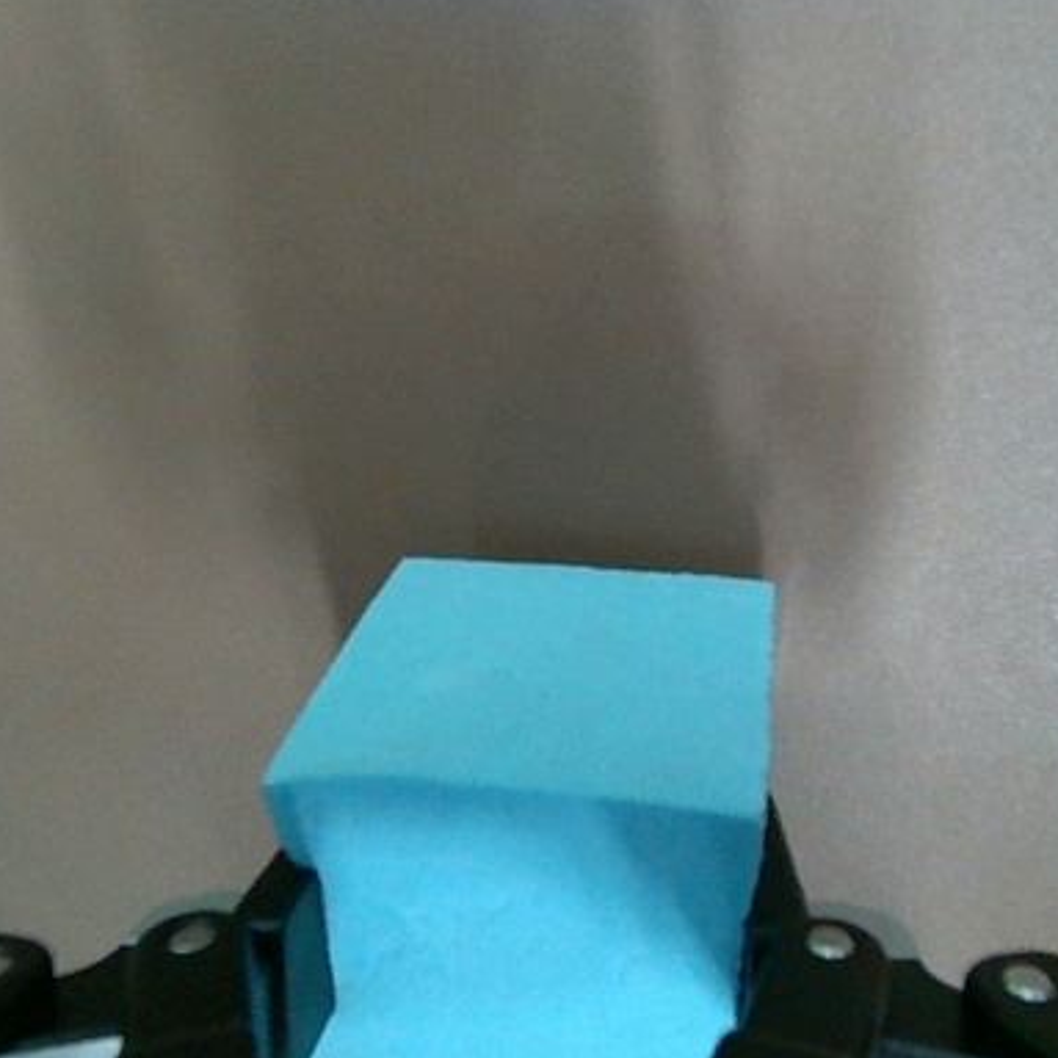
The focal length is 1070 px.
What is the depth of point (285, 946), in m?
0.120
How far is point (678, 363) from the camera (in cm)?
16.7
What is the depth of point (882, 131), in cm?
15.1
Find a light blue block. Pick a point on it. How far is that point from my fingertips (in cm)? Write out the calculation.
Where the fingertips would meet: pixel (546, 880), depth ≈ 16.4 cm
Light blue block: pixel (523, 774), depth ≈ 11.7 cm
Forward = object depth − fingertip depth = 11.7 − 16.4 = -4.7 cm
Right of the fingertips ≈ 0.0 cm
Down from the fingertips ≈ -3.0 cm
Total distance = √(forward² + right² + down²) = √((-4.7)² + 0.0² + (-3.0)²) = 5.6 cm
